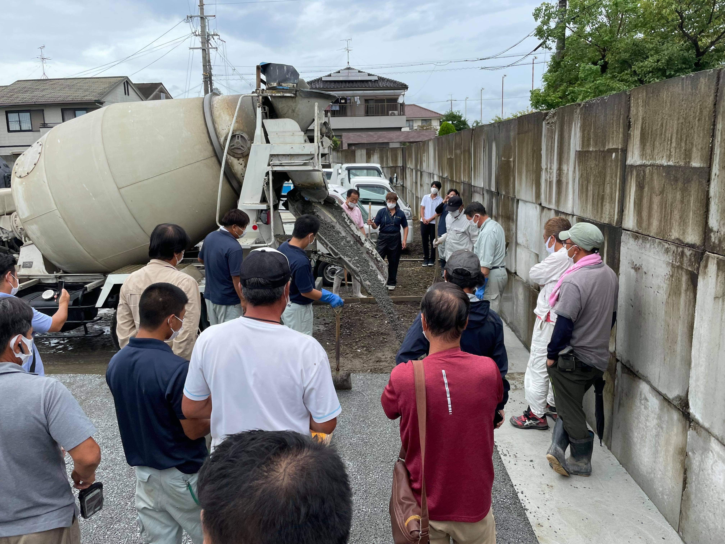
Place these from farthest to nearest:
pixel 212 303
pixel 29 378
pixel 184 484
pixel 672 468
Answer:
pixel 212 303 → pixel 672 468 → pixel 184 484 → pixel 29 378

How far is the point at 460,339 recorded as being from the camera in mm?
2623

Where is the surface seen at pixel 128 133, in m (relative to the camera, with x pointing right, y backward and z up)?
(-2.74, -6.38, 1.62)

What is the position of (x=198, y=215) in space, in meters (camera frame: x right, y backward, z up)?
(-2.04, -6.79, 0.71)

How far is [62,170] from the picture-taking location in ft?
20.8

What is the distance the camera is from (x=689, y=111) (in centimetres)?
313

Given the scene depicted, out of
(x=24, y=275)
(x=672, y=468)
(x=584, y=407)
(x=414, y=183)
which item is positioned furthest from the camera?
(x=414, y=183)

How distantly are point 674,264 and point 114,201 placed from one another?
570 cm

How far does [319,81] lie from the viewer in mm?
48812

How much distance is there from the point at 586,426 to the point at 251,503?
3.35 meters

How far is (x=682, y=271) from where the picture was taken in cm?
319

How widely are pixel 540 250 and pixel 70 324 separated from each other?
592 centimetres

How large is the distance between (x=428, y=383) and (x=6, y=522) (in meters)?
1.76

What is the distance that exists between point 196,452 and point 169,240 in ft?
6.15

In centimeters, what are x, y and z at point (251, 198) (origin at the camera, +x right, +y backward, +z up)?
(-133, -653, 88)

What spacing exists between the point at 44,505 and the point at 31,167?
549 cm

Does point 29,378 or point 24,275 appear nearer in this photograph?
point 29,378

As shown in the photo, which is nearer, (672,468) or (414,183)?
(672,468)

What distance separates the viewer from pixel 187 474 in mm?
2568

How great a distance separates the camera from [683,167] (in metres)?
3.20

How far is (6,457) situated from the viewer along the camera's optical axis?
2.13 meters

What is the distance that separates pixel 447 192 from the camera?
501 inches

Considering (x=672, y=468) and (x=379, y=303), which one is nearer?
(x=672, y=468)
